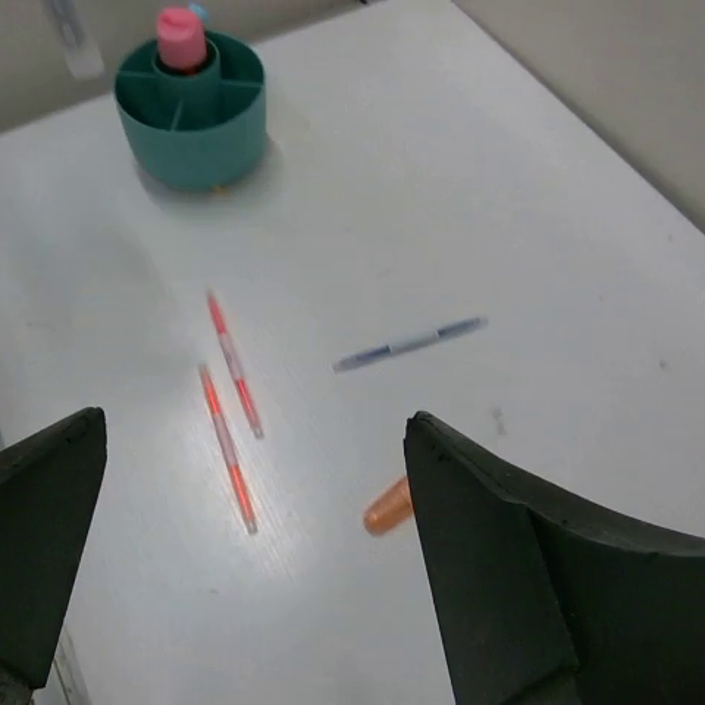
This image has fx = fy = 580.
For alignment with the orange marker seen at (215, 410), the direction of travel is left.
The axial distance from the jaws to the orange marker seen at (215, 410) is 20 centimeters.
